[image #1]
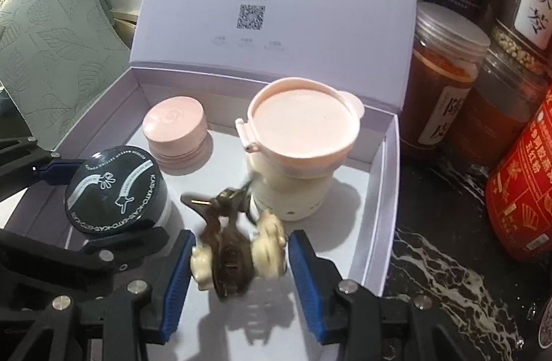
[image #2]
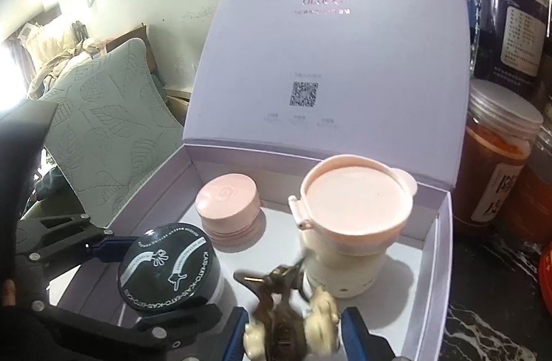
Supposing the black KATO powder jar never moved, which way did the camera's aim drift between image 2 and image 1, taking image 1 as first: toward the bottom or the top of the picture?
the top
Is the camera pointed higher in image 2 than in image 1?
yes
